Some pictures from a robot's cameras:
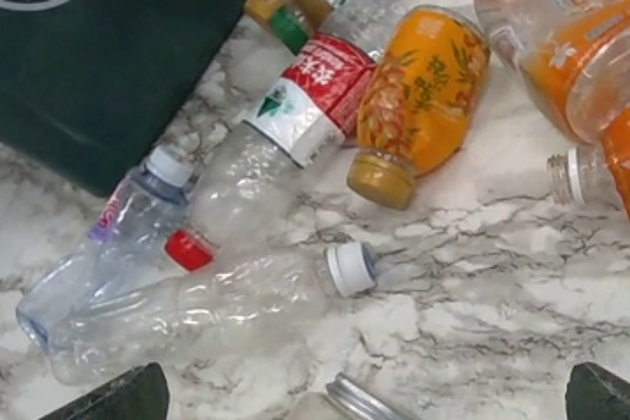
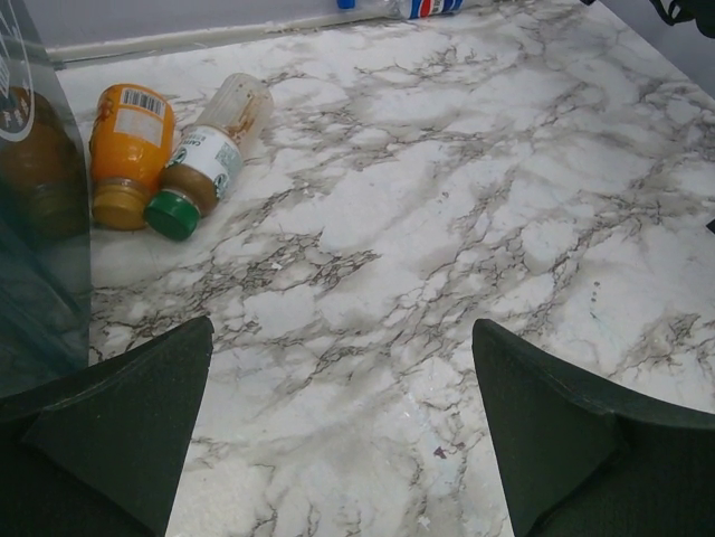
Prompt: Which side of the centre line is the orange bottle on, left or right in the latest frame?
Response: left

